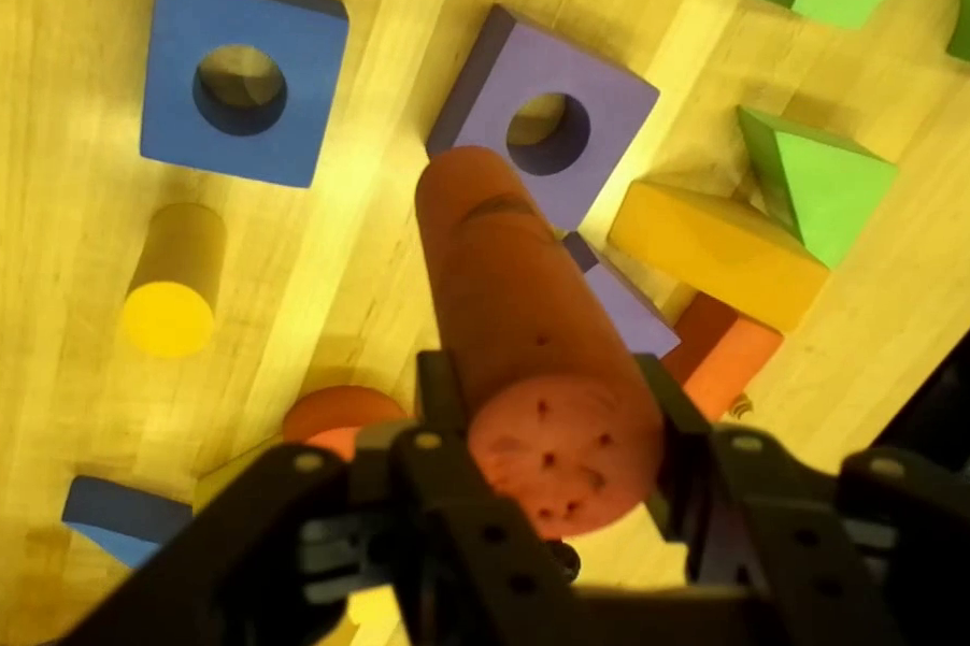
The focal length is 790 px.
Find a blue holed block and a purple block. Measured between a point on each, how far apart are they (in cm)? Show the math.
Blue holed block: at (219, 9), depth: about 30.2 cm
Purple block: at (525, 65), depth: about 32.8 cm
Offset in the image plane: about 12.2 cm
Depth offset = 32.8 - 30.2 = 2.6 cm
Total distance = sqrt(offset in the image plane^2 + depth offset^2) = sqrt(12.2^2 + 2.6^2) = 12.5 cm
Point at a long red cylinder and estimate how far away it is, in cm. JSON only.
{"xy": [564, 439], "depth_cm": 13.7}
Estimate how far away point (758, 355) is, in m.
0.430
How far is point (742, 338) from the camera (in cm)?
42.3
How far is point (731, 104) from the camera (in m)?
0.390
